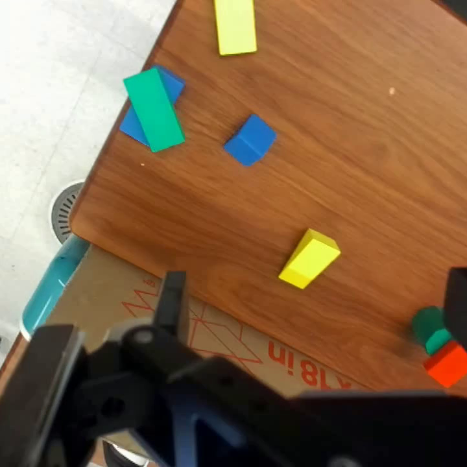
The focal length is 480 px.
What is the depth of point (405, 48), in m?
0.392
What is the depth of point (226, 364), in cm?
9.6
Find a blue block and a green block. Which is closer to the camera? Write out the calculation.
Blue block: pixel (248, 146), depth ≈ 40.3 cm
Green block: pixel (152, 107), depth ≈ 36.4 cm
Comparison: 36.4 < 40.3
Closer to the camera: green block
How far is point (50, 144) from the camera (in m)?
1.185
